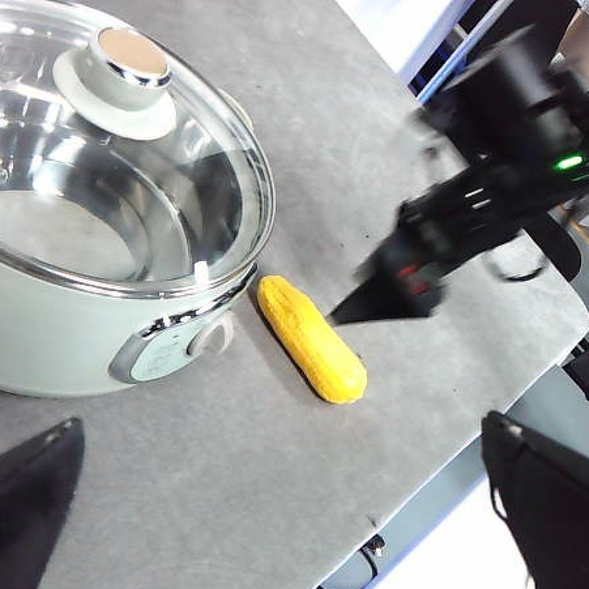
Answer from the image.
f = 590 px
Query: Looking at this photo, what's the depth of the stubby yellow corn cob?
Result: 0.502 meters
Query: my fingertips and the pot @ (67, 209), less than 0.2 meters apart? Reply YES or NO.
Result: NO
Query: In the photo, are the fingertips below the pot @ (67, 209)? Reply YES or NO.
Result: YES
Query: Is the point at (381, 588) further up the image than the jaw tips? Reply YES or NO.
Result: NO
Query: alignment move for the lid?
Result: 0.168 meters to the left, 0.045 meters up
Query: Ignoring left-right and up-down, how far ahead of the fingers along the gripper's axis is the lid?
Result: 0.329 meters
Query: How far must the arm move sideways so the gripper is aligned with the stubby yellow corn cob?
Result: 0.042 meters to the right
